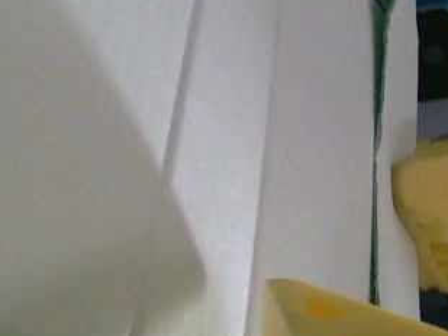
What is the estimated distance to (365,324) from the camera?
0.08 m

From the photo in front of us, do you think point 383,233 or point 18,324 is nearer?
point 18,324

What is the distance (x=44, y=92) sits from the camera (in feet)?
0.26

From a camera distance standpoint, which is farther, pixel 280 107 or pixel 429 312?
pixel 429 312

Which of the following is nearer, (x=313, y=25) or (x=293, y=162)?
(x=293, y=162)

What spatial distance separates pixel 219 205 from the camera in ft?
0.36

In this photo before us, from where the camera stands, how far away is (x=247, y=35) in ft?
0.42

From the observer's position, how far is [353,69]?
178 mm

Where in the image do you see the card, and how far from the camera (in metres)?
(11, 44), 0.074 metres

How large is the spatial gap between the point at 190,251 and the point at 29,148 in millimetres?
37

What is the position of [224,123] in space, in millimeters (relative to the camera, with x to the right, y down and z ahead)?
(0, -9, 115)

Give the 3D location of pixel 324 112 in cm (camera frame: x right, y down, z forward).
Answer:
(2.7, -1.6, 15.6)

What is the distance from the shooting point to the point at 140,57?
96 mm

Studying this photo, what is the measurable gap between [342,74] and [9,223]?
12.3cm

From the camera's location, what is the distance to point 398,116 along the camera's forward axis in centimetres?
20.0

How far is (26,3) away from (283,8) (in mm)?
83

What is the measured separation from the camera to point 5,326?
69mm
